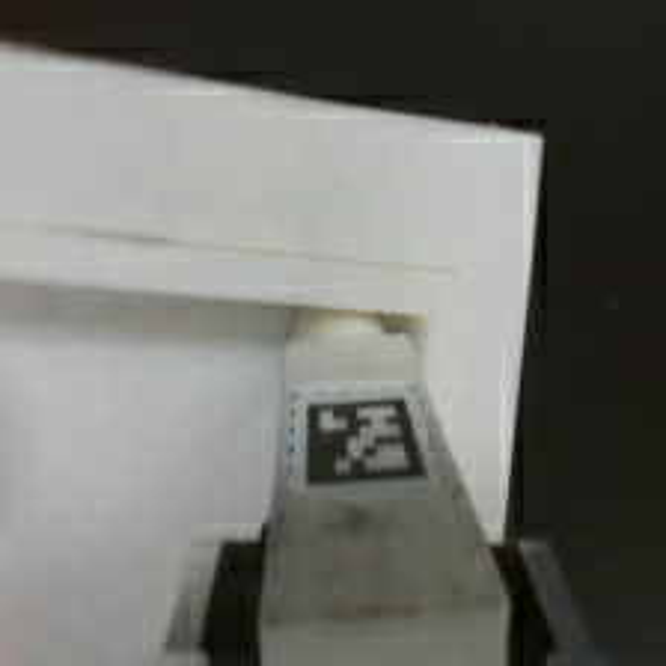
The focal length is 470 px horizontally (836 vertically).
point-to-point distance the surface at (170, 236)–the surface at (477, 408): 0.082 metres
estimated 3D distance, the surface at (367, 206) to the surface at (602, 432): 0.108 metres
depth to the surface at (55, 212): 0.107 metres
the surface at (170, 236) depth (from camera): 0.110 metres
direct distance the surface at (385, 179)–the surface at (304, 277): 0.024 metres
farther from camera (the surface at (385, 179) vs the surface at (602, 432)): the surface at (602, 432)
